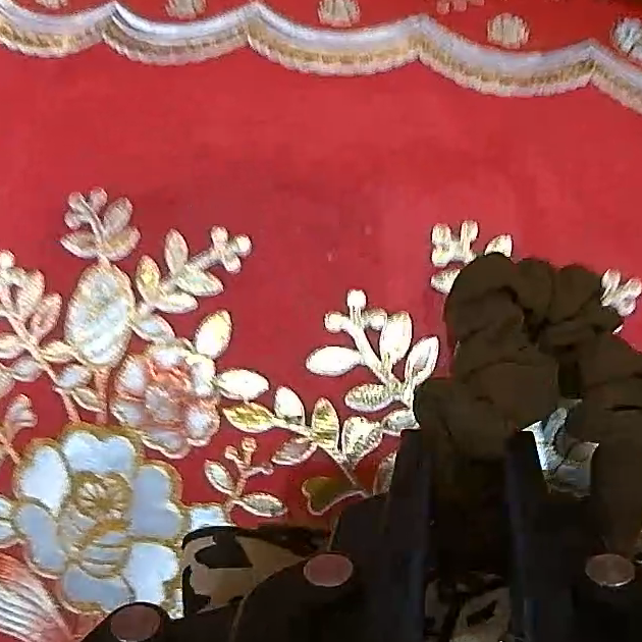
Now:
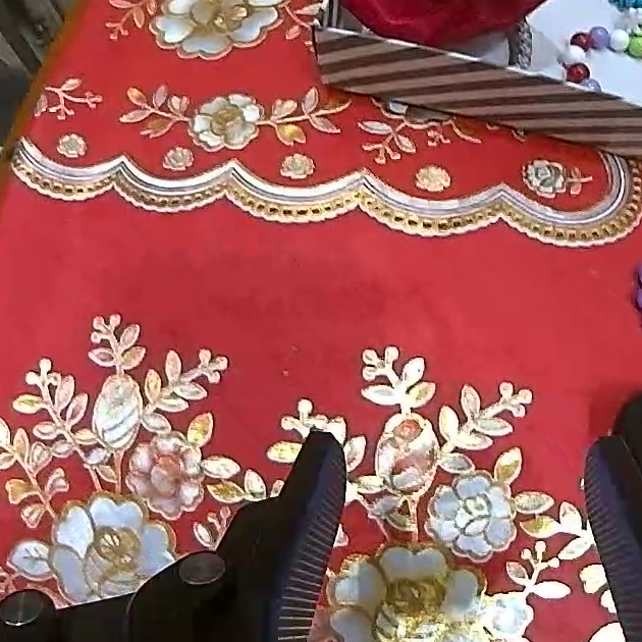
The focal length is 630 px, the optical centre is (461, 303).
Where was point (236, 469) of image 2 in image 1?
[264, 386]
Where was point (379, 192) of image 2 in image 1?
[444, 42]
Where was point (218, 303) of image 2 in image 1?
[238, 173]
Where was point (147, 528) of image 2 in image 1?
[141, 471]
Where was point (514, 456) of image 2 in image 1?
hidden
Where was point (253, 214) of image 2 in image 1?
[283, 65]
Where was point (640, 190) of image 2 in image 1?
out of view
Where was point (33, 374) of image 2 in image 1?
out of view
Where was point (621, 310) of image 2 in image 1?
out of view
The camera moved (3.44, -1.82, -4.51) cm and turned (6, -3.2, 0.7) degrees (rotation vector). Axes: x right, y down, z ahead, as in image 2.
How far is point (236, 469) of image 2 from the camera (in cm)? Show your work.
Match in image 1: (264, 386)
Lens distortion: too large to triangulate
Depth by eye ≈ 19.3 cm
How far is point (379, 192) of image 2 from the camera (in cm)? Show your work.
Match in image 1: (444, 42)
Lens distortion: too large to triangulate
Depth by eye ≈ 22.9 cm
